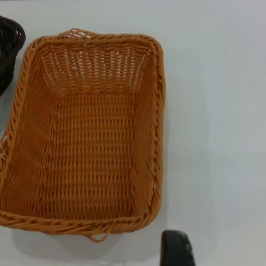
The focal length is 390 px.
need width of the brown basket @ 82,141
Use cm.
Roughly 19.2 cm.
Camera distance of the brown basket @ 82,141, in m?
Estimated at 0.547 m.
